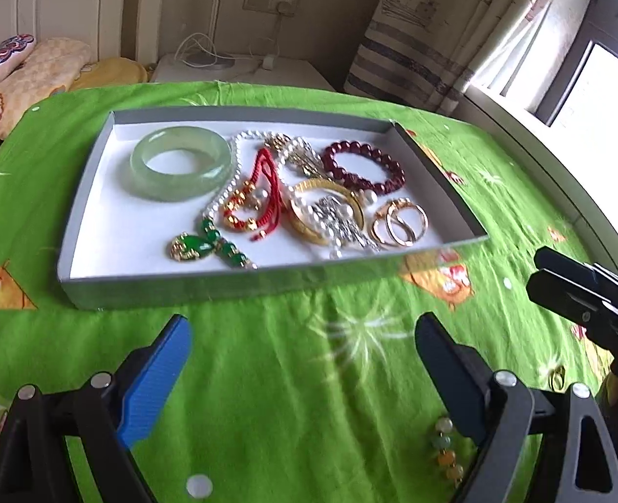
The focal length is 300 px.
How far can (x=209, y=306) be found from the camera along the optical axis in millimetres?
156

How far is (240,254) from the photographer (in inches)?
6.82

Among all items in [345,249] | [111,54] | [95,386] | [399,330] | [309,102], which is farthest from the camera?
[111,54]

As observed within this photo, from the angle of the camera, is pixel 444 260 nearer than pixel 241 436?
No

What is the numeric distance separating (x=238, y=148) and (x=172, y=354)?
19.1 cm

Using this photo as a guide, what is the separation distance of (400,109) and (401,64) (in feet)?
1.291

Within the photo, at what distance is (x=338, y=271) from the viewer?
168 millimetres

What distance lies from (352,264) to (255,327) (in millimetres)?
63

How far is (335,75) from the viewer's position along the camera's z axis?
3.270 feet

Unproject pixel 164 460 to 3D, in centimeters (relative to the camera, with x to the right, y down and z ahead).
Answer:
(-6.5, 9.7, 10.2)

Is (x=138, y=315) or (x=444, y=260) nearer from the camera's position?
(x=138, y=315)

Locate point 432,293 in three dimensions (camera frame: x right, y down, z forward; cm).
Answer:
(9.0, 3.1, 20.6)

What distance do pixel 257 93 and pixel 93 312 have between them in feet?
0.997

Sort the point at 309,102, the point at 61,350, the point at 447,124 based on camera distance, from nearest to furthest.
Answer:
the point at 61,350 → the point at 309,102 → the point at 447,124

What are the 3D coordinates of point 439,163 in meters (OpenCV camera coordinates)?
(0.165, -0.109, 0.342)

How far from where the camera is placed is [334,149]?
27.3 cm

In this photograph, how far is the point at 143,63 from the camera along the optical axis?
0.701 meters

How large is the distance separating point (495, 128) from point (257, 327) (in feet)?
2.134

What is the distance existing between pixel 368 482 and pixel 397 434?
3.2 centimetres

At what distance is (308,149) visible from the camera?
25.8 cm

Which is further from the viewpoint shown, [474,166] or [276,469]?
[474,166]

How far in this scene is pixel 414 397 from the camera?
154 millimetres

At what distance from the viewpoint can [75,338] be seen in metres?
0.119
